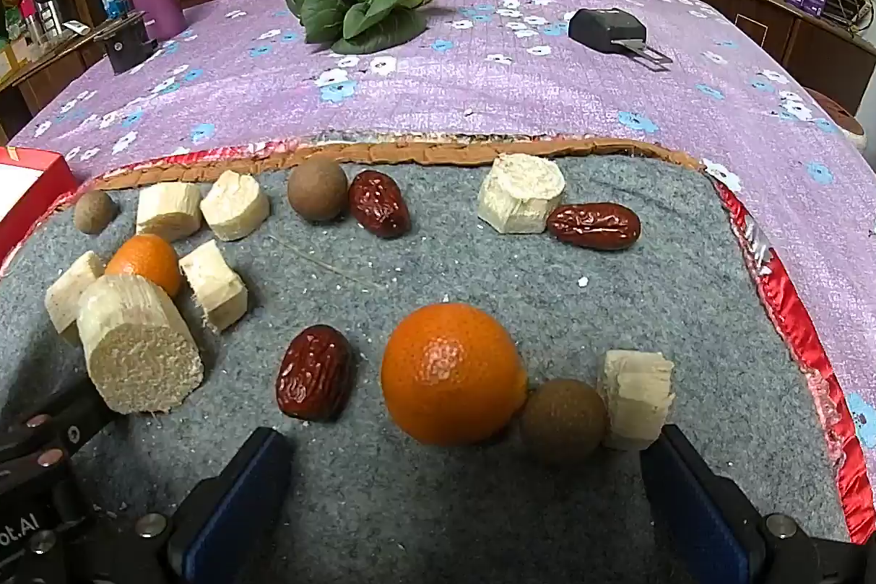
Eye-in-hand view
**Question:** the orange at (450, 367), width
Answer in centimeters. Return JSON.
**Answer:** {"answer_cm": 3.3}

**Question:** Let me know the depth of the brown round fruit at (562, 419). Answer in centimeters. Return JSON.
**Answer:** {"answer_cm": 9.6}

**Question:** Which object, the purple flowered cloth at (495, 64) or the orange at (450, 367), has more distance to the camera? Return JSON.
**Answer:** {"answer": "purple flowered cloth"}

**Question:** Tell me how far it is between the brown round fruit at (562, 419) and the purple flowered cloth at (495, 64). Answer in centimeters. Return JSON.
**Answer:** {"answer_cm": 24.3}

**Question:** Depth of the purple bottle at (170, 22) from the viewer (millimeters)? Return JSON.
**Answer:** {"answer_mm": 394}

